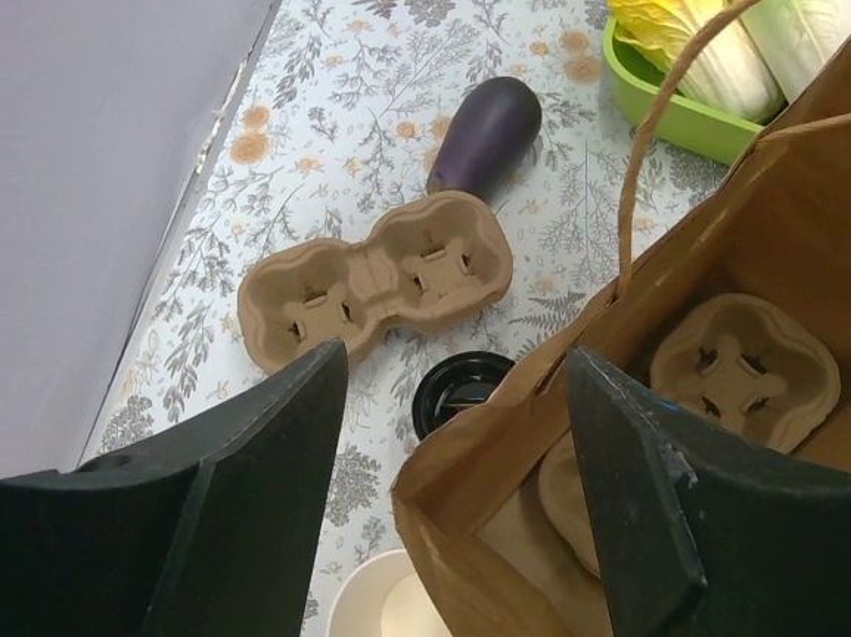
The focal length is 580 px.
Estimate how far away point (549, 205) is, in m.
0.538
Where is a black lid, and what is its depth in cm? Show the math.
Position in the image: (463, 379)
Opposite edges: (413, 412), (502, 357)
Apparent size = √((502 − 413)² + (412 − 357)²) = 105 px
Actual size ≈ 7.5 cm
Distance = focal length × actual size ÷ apparent size = 580 × 7.5 ÷ 105 = 41.4 cm
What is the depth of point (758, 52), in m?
0.480
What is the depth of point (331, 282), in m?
0.486
